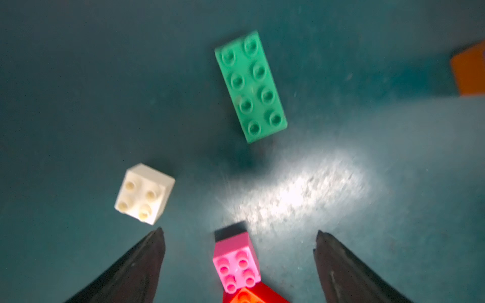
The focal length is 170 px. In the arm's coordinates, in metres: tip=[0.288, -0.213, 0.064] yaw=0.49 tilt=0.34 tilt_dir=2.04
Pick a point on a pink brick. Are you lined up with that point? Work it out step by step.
Pink brick: at (235, 259)
Going straight down, the gripper lands at: (240, 201)
Offset right in the image ≈ -0.005 m
Offset up in the image ≈ -0.038 m
Image right, in the arm's axes = (cos(yaw), sin(yaw)) = (cos(0.49), sin(0.49)) = (0.882, 0.471)
Image up, in the arm's axes = (-sin(yaw), cos(yaw)) = (-0.471, 0.882)
Move = offset right × image right + offset up × image up = -0.005 × (0.882, 0.471) + (-0.038) × (-0.471, 0.882) = (0.013, -0.036) m
Target = tip + move = (0.288, -0.213) + (0.013, -0.036) = (0.301, -0.249) m
Length of the move = √(0.013² + (-0.036)²) = 0.038 m
Lined up (within 0.02 m)? 0.038 ≥ 0.02, so no
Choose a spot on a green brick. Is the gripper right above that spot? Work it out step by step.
Green brick: at (241, 58)
Going straight down, the gripper lands at: (240, 201)
Offset right in the image ≈ 0.001 m
Offset up in the image ≈ 0.104 m
Image right, in the arm's axes = (cos(yaw), sin(yaw)) = (cos(0.49), sin(0.49)) = (0.882, 0.471)
Image up, in the arm's axes = (-sin(yaw), cos(yaw)) = (-0.471, 0.882)
Move = offset right × image right + offset up × image up = 0.001 × (0.882, 0.471) + 0.104 × (-0.471, 0.882) = (-0.048, 0.092) m
Target = tip + move = (0.288, -0.213) + (-0.048, 0.092) = (0.240, -0.121) m
Length of the move = √((-0.048)² + 0.092²) = 0.104 m
Lined up (within 0.02 m)? 0.104 ≥ 0.02, so no
